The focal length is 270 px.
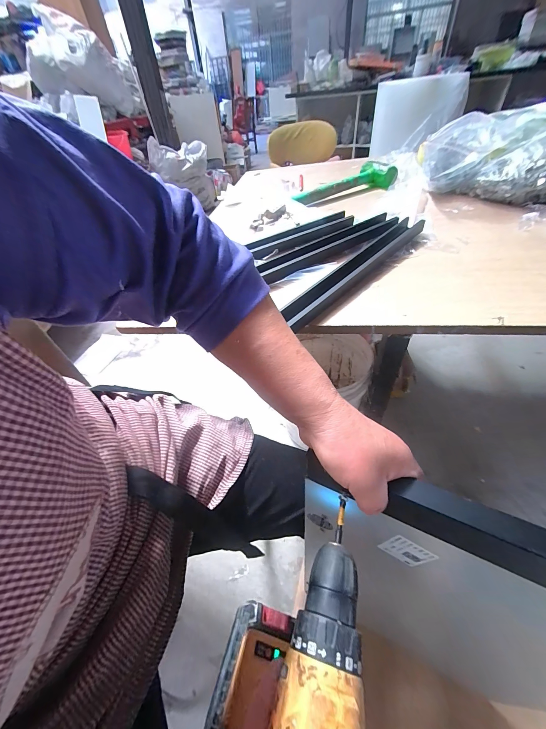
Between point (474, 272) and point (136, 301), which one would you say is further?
point (474, 272)

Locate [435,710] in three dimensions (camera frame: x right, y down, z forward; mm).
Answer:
(337, 718, 561)

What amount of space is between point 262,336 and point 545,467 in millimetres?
1123

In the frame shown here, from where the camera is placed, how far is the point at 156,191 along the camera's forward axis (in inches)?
7.21

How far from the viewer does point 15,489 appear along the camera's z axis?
13.4cm

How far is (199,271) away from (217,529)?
34.4 cm

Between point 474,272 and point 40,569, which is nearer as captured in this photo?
point 40,569

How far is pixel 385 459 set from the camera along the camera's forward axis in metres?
0.213

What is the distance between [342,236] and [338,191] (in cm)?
33.8

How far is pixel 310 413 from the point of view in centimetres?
22.2

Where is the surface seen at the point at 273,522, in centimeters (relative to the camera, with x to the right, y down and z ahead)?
(0.0, 22.6, 38.8)

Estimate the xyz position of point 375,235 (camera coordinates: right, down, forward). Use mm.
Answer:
(195, -244, 513)

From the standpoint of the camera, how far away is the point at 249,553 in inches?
17.75

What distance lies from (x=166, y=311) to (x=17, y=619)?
19.8 centimetres

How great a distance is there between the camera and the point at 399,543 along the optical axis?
11.09 inches

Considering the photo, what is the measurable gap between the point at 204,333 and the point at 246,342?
1.65 inches

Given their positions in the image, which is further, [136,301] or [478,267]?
[478,267]

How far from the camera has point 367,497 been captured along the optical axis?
21.4 centimetres

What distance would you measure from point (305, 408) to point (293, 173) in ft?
3.937

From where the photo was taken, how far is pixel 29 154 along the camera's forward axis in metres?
0.126

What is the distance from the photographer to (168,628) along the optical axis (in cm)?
30.7

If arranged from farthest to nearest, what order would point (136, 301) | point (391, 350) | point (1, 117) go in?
point (391, 350) > point (136, 301) > point (1, 117)

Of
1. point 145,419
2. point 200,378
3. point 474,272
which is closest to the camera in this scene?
point 145,419
